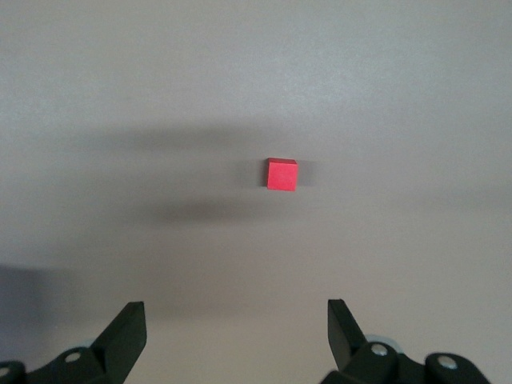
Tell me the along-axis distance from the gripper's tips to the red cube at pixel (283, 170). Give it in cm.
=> Still 23.1 cm.
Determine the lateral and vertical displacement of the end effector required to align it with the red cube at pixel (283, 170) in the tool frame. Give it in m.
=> Move the gripper 0.045 m to the right and 0.062 m up.
